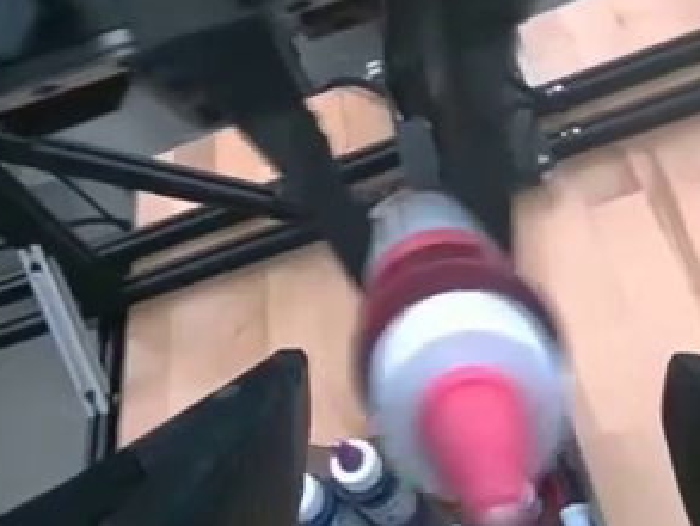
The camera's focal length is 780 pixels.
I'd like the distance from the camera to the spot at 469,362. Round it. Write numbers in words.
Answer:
Ten centimetres
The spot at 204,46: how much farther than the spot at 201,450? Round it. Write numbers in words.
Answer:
Eight centimetres
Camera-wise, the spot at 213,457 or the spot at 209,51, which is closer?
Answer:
The spot at 213,457
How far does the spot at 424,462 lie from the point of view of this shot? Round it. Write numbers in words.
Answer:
Ten centimetres
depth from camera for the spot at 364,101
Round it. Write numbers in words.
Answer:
Seventy-eight centimetres
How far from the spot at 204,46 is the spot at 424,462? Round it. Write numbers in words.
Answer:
Ten centimetres
